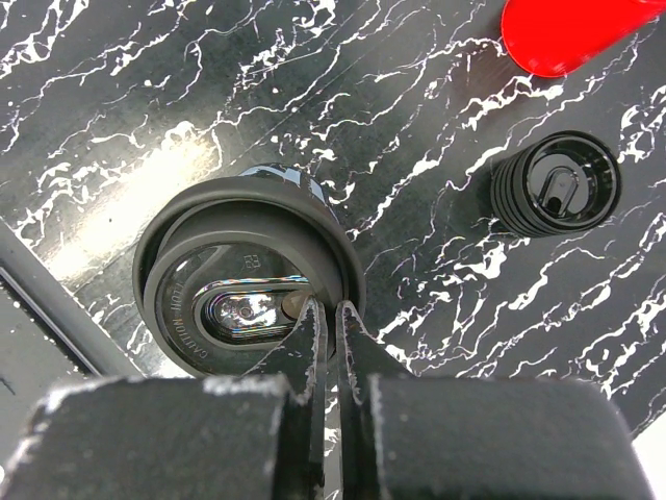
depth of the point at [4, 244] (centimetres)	40.0
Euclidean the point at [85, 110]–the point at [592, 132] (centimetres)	52.6
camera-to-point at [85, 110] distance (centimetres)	39.9
